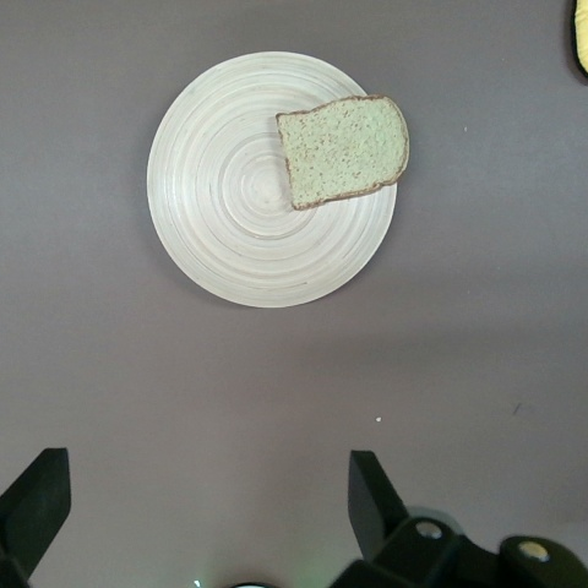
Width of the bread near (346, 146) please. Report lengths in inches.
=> 5.6
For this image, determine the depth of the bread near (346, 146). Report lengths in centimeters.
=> 55.3
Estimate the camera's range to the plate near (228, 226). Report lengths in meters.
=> 0.607
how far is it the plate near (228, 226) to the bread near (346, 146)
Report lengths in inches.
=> 6.7
